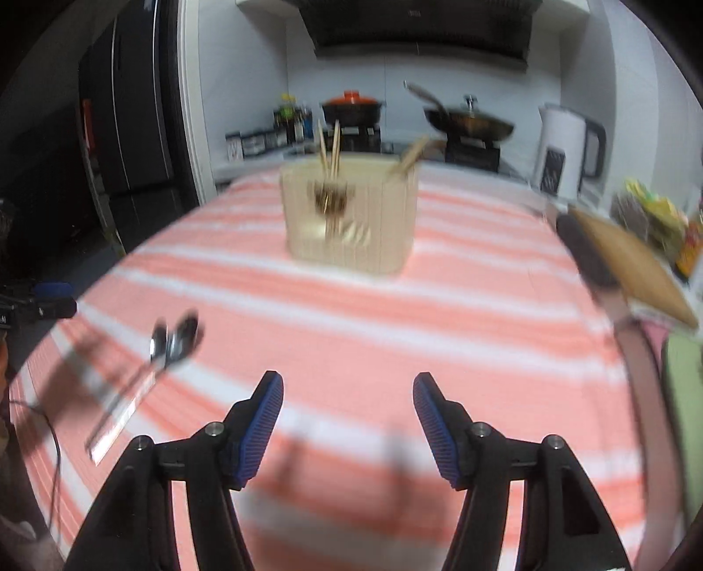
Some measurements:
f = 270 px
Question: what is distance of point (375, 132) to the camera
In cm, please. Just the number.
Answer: 84

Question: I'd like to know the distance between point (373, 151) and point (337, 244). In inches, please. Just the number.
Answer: 24

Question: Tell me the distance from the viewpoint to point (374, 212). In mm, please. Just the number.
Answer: 274

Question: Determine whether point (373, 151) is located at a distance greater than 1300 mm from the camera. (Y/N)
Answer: N

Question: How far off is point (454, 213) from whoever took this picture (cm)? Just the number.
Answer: 49

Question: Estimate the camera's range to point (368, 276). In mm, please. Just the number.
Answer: 329

